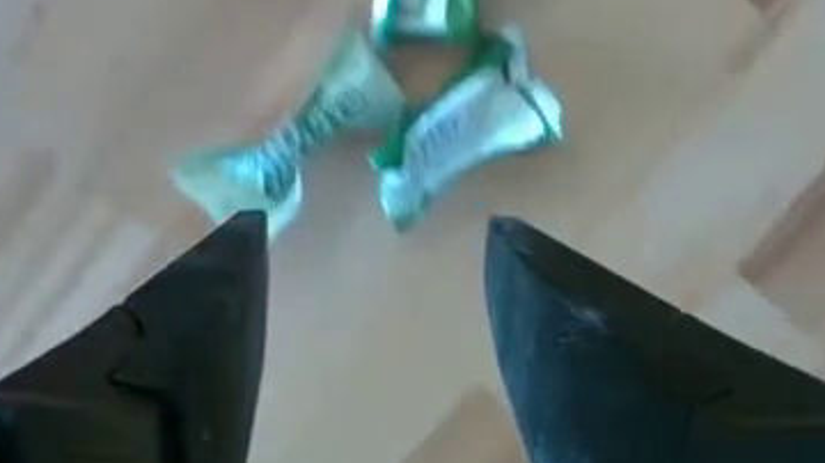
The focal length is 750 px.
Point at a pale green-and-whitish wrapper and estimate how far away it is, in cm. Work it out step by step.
Location: (234, 179)
Edges: (208, 214), (389, 74)
Apparent size = √((389 - 208)² + (214 - 74)²) = 229 px
Physical size ≈ 5.6 cm
Distance from the camera = focal length × physical size / apparent size = 750 × 5.6 / 229 = 18.3 cm
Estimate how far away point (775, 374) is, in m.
0.063
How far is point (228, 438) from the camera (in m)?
0.083
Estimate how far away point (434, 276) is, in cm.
20.1
